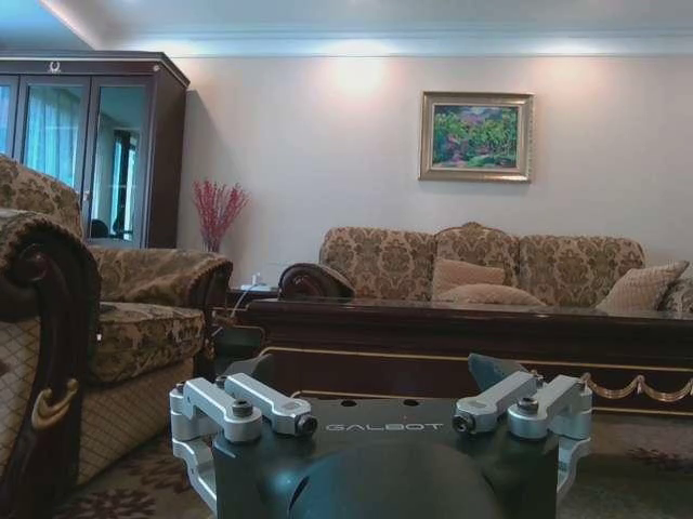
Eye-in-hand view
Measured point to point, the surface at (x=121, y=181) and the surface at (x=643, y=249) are 12.0 feet apart.
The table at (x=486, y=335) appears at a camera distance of 3.0 feet.
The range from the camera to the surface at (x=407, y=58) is 10.4 feet.
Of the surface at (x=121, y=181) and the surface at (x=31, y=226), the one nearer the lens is the surface at (x=31, y=226).
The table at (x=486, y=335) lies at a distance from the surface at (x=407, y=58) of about 9.3 feet.
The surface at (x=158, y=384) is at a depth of 4.5 feet.
